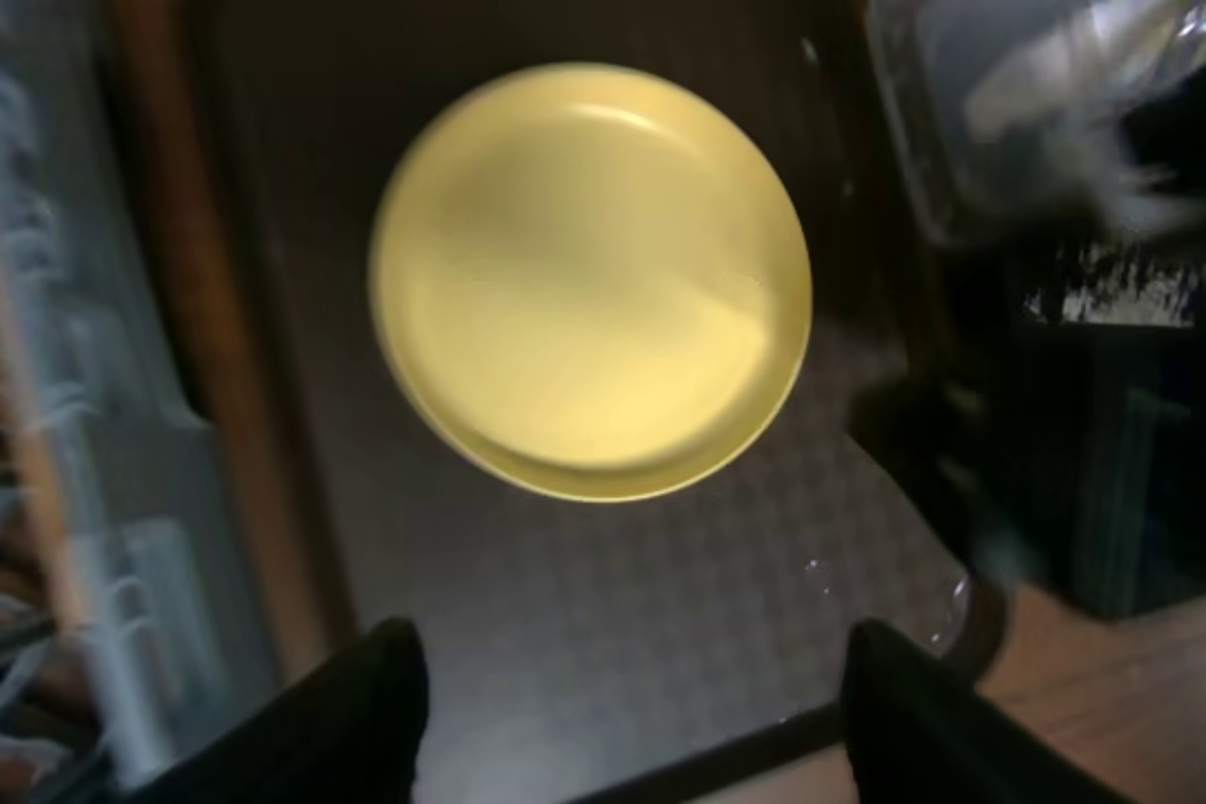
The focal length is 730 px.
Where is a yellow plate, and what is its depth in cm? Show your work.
Position in the image: (590, 280)
Edge pixels: (371, 283), (809, 283)
Span in the image = 809 - 371 = 438 px
Real span ~ 19.4 cm
Distance from the camera = focal length * real span / span in the image = 730 * 19.4 / 438 = 32.3 cm
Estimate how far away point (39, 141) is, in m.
0.225
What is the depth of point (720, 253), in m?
0.333
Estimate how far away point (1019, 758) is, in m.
0.060
